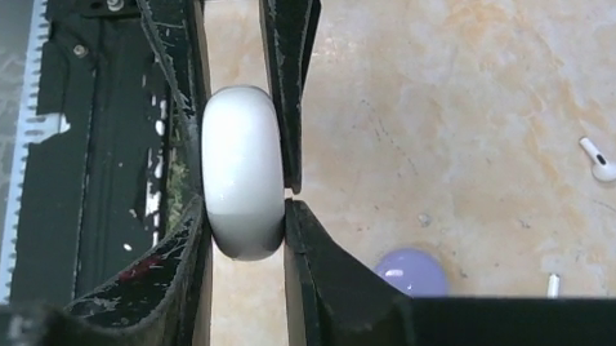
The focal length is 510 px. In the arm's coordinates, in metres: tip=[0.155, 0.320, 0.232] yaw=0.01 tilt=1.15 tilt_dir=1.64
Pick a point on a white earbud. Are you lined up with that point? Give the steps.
White earbud: at (606, 169)
Where the gripper would land if lowered straight down: (256, 209)
Offset right in the image ≈ 0.205 m
Offset up in the image ≈ 0.052 m
Image right, in the arm's axes = (cos(yaw), sin(yaw)) = (cos(0.01), sin(0.01)) = (1.000, 0.010)
Image up, in the arm's axes = (-sin(yaw), cos(yaw)) = (-0.010, 1.000)
Move = offset right × image right + offset up × image up = 0.205 × (1.000, 0.010) + 0.052 × (-0.010, 1.000) = (0.204, 0.054) m
Target = tip + move = (0.155, 0.320) + (0.204, 0.054) = (0.359, 0.374) m
Distance to move = √(0.204² + 0.054²) = 0.211 m
Lined up (within 0.02 m)? 0.211 ≥ 0.02, so no
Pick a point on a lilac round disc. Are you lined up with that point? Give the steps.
Lilac round disc: at (411, 271)
Where the gripper would land if lowered straight down: (256, 209)
Offset right in the image ≈ 0.074 m
Offset up in the image ≈ -0.014 m
Image right, in the arm's axes = (cos(yaw), sin(yaw)) = (cos(0.01), sin(0.01)) = (1.000, 0.010)
Image up, in the arm's axes = (-sin(yaw), cos(yaw)) = (-0.010, 1.000)
Move = offset right × image right + offset up × image up = 0.074 × (1.000, 0.010) + (-0.014) × (-0.010, 1.000) = (0.074, -0.013) m
Target = tip + move = (0.155, 0.320) + (0.074, -0.013) = (0.229, 0.307) m
Distance to move = √(0.074² + (-0.013)²) = 0.075 m
Lined up (within 0.02 m)? 0.075 ≥ 0.02, so no
